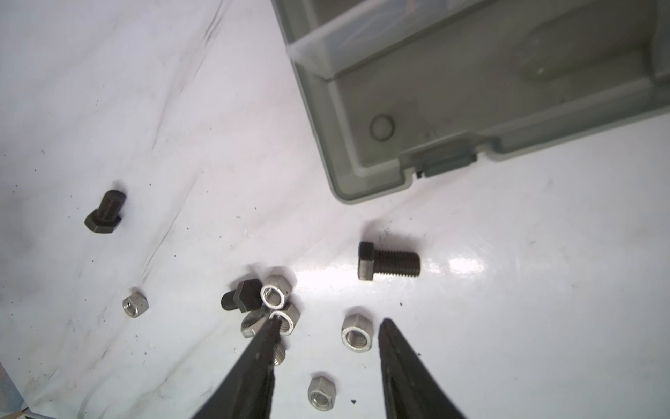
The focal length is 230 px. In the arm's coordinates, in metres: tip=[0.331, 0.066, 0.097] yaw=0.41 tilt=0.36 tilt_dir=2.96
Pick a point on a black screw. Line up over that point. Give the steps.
Black screw: at (375, 261)
Where the gripper would land: (355, 250)
Offset right in the picture ≈ 0.014 m
Offset up in the picture ≈ -0.004 m
Picture right, in the arm's axes = (cos(yaw), sin(yaw)) = (cos(0.41), sin(0.41)) = (0.917, 0.399)
Picture up, in the arm's axes = (-sin(yaw), cos(yaw)) = (-0.399, 0.917)
Move = offset right × picture right + offset up × picture up = 0.014 × (0.917, 0.399) + (-0.004) × (-0.399, 0.917) = (0.014, 0.002) m
New position = tip + move = (0.331, 0.066) + (0.014, 0.002) = (0.345, 0.068) m
Distance to move = √(0.014² + 0.002²) = 0.014 m
Lined up to begin with (within 0.02 m)? 0.014 < 0.02, so yes
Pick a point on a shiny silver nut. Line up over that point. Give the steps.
Shiny silver nut: at (136, 304)
Where the gripper would land: (355, 250)
Offset right in the picture ≈ -0.246 m
Offset up in the picture ≈ -0.105 m
Picture right, in the arm's axes = (cos(yaw), sin(yaw)) = (cos(0.41), sin(0.41)) = (0.917, 0.399)
Picture up, in the arm's axes = (-sin(yaw), cos(yaw)) = (-0.399, 0.917)
Move = offset right × picture right + offset up × picture up = -0.246 × (0.917, 0.399) + (-0.105) × (-0.399, 0.917) = (-0.184, -0.194) m
New position = tip + move = (0.331, 0.066) + (-0.184, -0.194) = (0.147, -0.128) m
Distance to move = √((-0.184)² + (-0.194)²) = 0.267 m
Lined up to begin with (within 0.02 m)? 0.267 ≥ 0.02, so no
